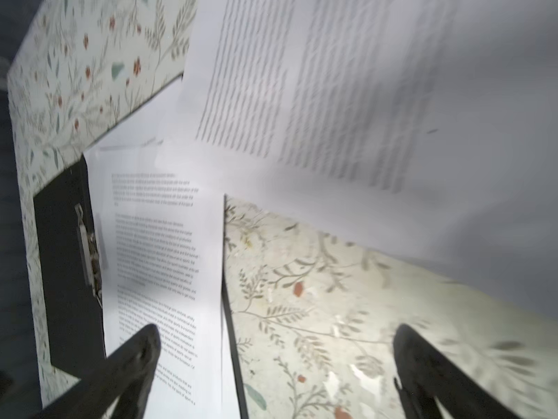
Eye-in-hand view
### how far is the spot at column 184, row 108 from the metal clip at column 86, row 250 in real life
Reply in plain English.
The distance of the metal clip at column 86, row 250 from the spot at column 184, row 108 is about 219 mm.

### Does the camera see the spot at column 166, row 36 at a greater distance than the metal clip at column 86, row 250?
no

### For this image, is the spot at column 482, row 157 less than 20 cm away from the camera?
yes

